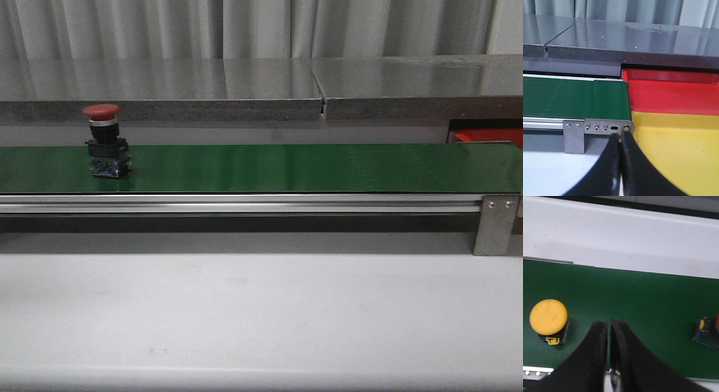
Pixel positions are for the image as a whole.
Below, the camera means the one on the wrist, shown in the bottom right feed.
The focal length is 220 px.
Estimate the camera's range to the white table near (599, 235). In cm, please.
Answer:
44 cm.
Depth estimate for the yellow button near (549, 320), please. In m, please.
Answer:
Somewhere near 0.25 m.
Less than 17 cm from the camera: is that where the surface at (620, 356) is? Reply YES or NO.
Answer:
YES
